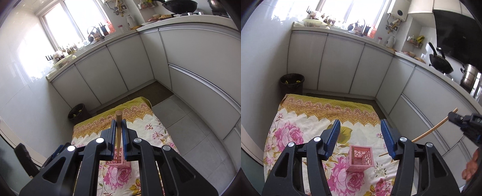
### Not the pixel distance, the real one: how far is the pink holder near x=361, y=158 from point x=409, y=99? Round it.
approximately 70 centimetres

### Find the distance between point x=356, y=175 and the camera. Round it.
approximately 26 centimetres

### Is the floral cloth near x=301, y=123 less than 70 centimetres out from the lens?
yes

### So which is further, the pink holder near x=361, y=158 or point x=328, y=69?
point x=328, y=69

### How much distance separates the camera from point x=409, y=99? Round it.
approximately 80 centimetres

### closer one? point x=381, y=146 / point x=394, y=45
point x=381, y=146

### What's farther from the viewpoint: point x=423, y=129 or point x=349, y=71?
point x=349, y=71

